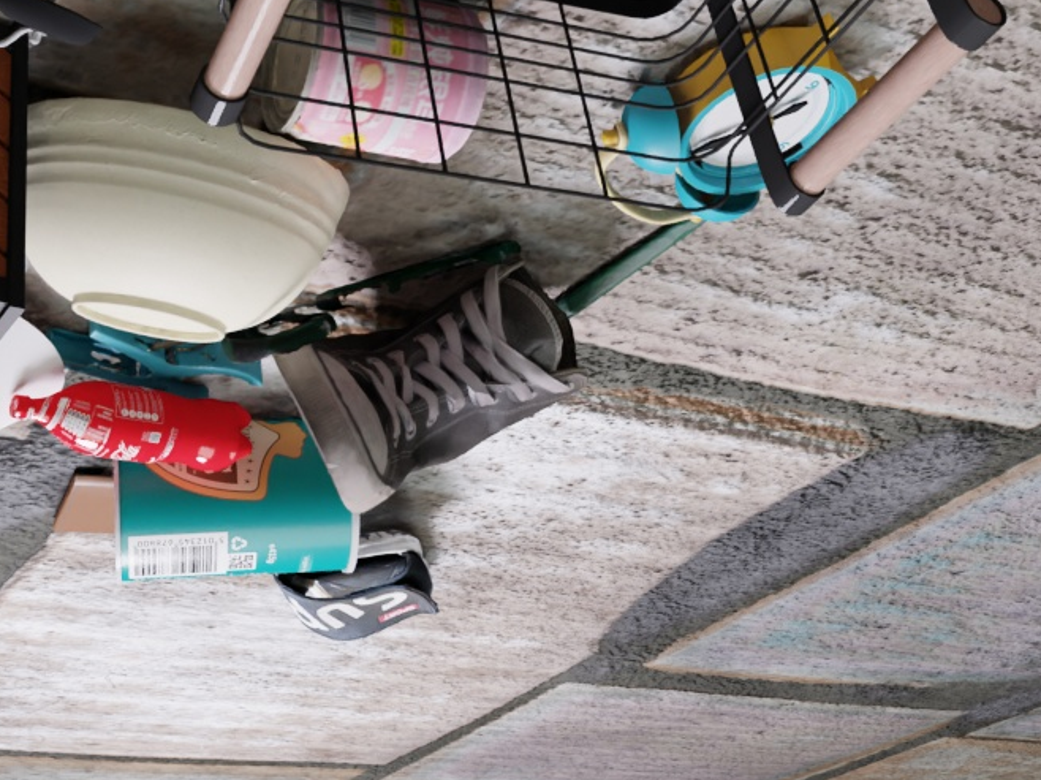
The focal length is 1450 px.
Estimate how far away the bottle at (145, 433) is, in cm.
80.9
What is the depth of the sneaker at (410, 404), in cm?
73.4
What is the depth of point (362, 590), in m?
1.028
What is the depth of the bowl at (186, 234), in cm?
62.9
